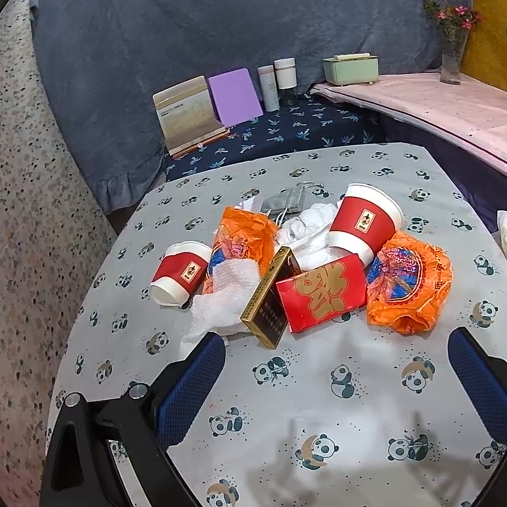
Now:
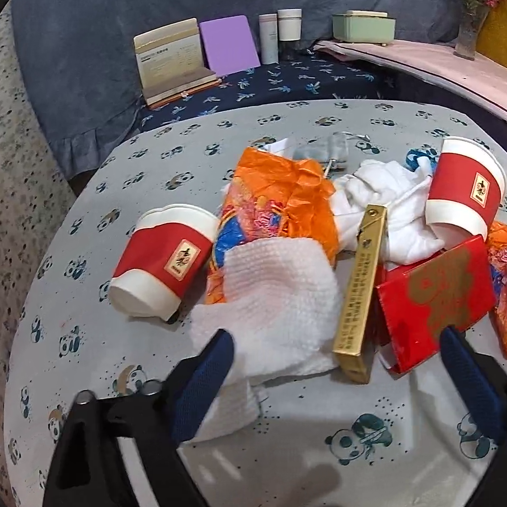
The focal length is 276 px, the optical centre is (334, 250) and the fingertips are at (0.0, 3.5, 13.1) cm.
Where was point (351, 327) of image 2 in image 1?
[250, 308]
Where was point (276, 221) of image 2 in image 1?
[242, 250]
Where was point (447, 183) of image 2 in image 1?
[341, 218]
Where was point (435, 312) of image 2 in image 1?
[315, 300]
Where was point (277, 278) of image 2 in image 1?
[236, 280]
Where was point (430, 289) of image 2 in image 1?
[310, 286]
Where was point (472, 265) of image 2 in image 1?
[345, 273]
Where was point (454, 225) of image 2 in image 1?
[340, 247]
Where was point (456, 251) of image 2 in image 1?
[332, 264]
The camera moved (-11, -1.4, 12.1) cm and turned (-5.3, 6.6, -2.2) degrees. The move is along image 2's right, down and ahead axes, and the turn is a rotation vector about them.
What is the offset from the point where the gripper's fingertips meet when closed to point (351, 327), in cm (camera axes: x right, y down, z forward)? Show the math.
In image 1: (250, 308)
Lens distortion: small
Without the rotation = (250, 308) rotated by (5.3, -6.6, 2.2) degrees = (214, 280)
Shift in x = 214 - 351 = -137 px
Pixels from centre = 214 - 334 = -120 px
Depth = (focal length * move right - pixels from centre * move ahead) / shift = (276 * (-11) - (-120) * 12.1) / (-137) = (-3036 - (-1452)) / (-137) = -1584 / (-137) = 11.6 cm
Right of the camera = (x - centre x) * depth / focal length = (351 - 334) * 11.6 / 276 = 0.7 cm
Down from the camera = (y - centre y) * depth / focal length = (327 - 250) * 11.6 / 276 = 3.2 cm
From the fingertips = (right, down, depth) - fingertips = (0.7, 3.2, 11.6) - (0.0, 3.5, 13.1) = (0.7, -0.3, -1.5) cm
If I closed now, would that point be between the fingertips? yes
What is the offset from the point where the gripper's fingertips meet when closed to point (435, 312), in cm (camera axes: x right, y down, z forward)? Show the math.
In image 1: (315, 300)
Lens distortion: small
Without the rotation = (315, 300) rotated by (5.3, -6.6, 2.2) degrees = (282, 273)
Shift in x = 282 - 435 = -153 px
Pixels from centre = 282 - 334 = -52 px
Depth = (focal length * move right - pixels from centre * move ahead) / shift = (276 * (-11) - (-52) * 12.1) / (-153) = (-3036 - (-629.2)) / (-153) = -2406.8 / (-153) = 15.7 cm
Right of the camera ~ 6.2 cm
Down from the camera ~ 3.8 cm
From the fingertips = (right, down, depth) - fingertips = (6.2, 3.8, 15.7) - (0.0, 3.5, 13.1) = (6.2, 0.3, 2.6) cm
If I closed now, would that point be between the fingertips? no
